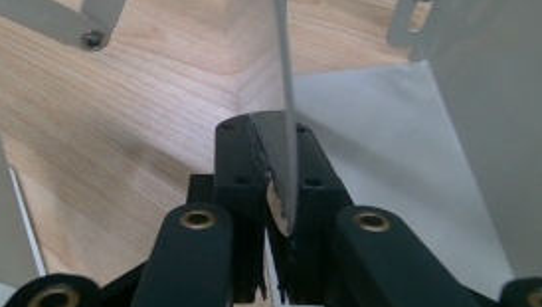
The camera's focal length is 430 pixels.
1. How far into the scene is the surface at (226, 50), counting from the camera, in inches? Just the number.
8.2
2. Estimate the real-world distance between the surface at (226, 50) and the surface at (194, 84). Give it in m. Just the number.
0.025
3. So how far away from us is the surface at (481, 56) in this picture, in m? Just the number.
0.171
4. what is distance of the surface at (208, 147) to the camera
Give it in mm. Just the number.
185
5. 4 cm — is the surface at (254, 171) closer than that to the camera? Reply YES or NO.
NO
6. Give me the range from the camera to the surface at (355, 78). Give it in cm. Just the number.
20.2
